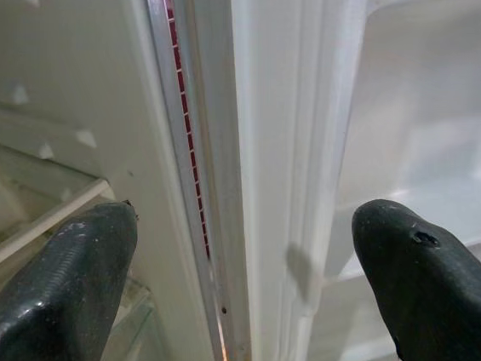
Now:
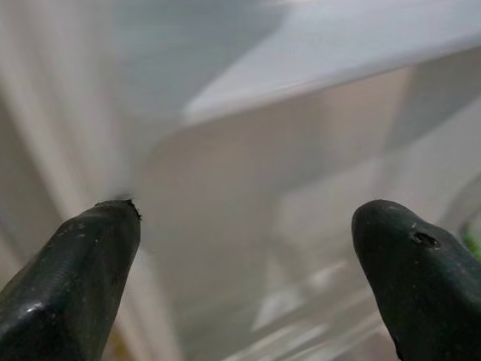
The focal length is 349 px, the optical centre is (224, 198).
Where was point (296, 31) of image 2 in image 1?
hidden
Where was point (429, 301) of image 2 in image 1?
on the gripper
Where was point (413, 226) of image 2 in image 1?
on the gripper
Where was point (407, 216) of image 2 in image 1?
on the gripper
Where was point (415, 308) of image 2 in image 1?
on the gripper
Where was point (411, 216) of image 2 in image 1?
on the gripper
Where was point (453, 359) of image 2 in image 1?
on the gripper
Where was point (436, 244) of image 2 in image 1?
on the gripper
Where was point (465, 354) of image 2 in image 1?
on the gripper
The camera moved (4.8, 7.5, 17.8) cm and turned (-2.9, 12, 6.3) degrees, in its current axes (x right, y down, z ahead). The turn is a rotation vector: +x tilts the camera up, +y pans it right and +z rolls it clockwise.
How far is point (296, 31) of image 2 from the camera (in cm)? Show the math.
Same point in image 1: hidden, so can't triangulate
Depth ≈ 15.3 cm
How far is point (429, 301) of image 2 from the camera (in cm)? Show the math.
Same point in image 1: it moves with the camera, so can't triangulate
Depth ≈ 6.7 cm
